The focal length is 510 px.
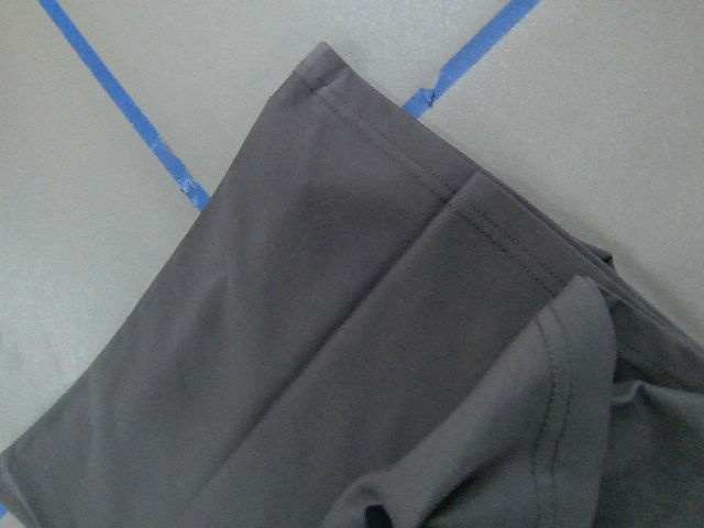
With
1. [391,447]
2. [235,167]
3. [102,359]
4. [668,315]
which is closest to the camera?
[668,315]

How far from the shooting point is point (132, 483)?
298 mm

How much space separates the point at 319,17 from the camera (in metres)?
0.26

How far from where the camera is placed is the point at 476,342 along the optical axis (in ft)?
0.77

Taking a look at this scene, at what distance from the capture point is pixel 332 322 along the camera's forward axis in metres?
0.26

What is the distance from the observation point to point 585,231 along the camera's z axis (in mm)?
222

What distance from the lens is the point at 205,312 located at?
0.28 meters

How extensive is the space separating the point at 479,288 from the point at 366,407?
81 millimetres

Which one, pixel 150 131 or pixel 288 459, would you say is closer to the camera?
pixel 288 459

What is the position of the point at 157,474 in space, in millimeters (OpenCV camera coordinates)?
(-112, 122, 292)

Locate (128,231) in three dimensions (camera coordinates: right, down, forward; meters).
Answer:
(-0.133, -0.018, 0.300)

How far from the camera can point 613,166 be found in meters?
0.22

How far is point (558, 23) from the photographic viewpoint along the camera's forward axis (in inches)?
8.91

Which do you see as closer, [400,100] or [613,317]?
[613,317]

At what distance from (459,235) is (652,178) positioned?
0.275 feet

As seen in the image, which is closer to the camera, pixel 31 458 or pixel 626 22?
pixel 626 22

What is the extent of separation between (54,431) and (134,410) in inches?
2.56

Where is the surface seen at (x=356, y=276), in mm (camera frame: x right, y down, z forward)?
(2, 7, 254)

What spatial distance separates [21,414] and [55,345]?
55 mm

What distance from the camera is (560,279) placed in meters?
0.22

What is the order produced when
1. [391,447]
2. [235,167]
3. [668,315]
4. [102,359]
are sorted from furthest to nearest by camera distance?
[102,359], [235,167], [391,447], [668,315]

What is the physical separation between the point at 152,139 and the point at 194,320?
0.355 ft

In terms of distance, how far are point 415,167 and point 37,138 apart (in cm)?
24.7
